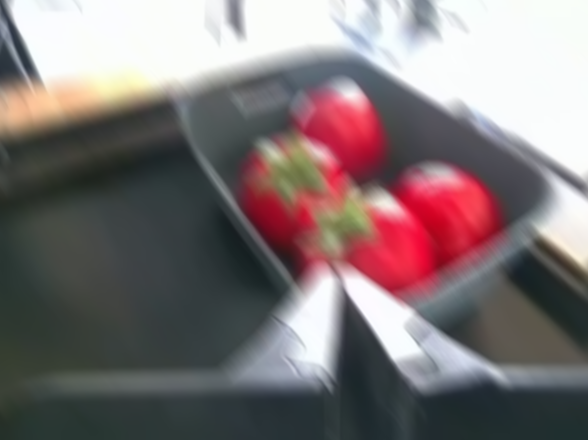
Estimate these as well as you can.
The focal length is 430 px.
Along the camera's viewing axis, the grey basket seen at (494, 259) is 18.6 cm out.
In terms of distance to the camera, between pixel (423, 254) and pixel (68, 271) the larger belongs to pixel (68, 271).
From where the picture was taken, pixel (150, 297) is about 26.0 cm away.
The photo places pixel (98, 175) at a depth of 32.9 cm.
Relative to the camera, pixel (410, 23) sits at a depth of 253.7 cm.
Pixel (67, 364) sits 23.2 cm from the camera.
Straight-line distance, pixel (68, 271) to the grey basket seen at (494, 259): 24.4 cm.
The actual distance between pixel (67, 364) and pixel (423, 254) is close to 19.3 cm.
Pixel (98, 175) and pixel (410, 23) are 262.4 cm apart.
